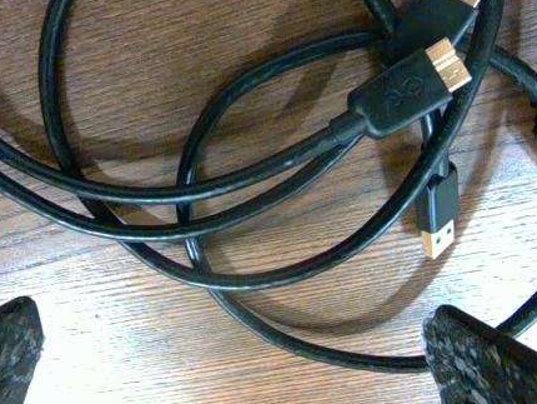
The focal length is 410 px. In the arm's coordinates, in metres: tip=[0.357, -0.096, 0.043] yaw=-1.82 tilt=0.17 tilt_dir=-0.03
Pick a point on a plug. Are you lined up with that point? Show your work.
Plug: at (401, 95)
Where the gripper would land: (246, 232)
Error right in the image: about 0.039 m
Error up in the image: about 0.051 m
Image right, in the arm's axes = (cos(yaw), sin(yaw)) = (cos(-1.82), sin(-1.82)) = (-0.247, -0.969)
Image up, in the arm's axes = (-sin(yaw), cos(yaw)) = (0.969, -0.247)
Move = error right * image right + error up * image up = 0.039 * (-0.247, -0.969) + 0.051 * (0.969, -0.247) = (0.040, -0.050) m
Goal = tip + move = (0.357, -0.096) + (0.040, -0.050) = (0.397, -0.146) m
Length of the move = sqrt(0.040^2 + (-0.050)^2) = 0.064 m
Lined up (within 0.02 m)? 0.064 >= 0.02, so no
